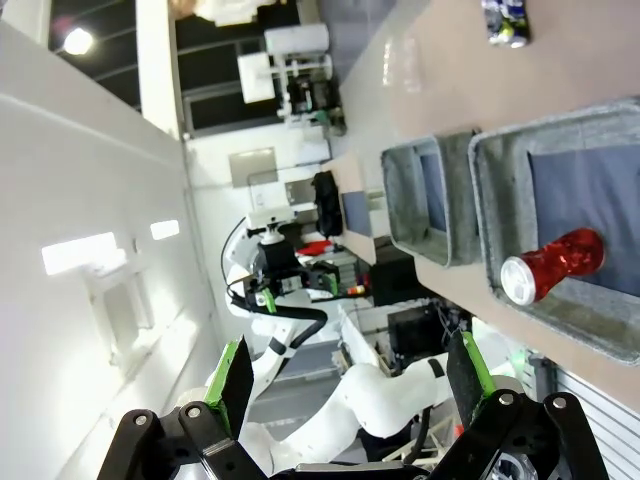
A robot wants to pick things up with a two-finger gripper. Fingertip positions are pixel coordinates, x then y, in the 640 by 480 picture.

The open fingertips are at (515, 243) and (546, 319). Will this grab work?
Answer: Yes

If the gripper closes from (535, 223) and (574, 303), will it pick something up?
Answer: No

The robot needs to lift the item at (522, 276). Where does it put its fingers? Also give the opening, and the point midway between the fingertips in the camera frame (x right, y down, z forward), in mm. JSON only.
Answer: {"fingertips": [[535, 235], [541, 313]], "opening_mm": 81, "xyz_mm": [224, 27, 324]}

